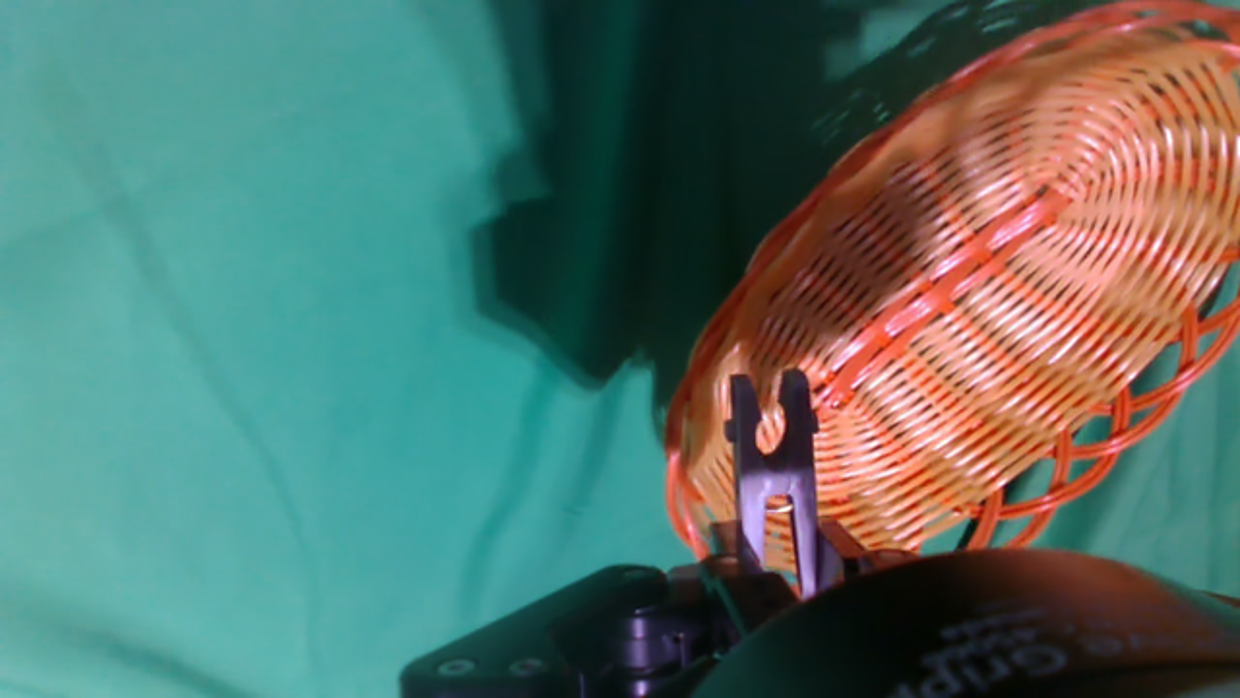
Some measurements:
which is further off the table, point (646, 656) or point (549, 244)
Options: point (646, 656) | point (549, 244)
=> point (646, 656)
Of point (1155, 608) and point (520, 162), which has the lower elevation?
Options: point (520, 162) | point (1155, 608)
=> point (520, 162)
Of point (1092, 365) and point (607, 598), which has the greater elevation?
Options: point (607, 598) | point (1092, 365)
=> point (607, 598)
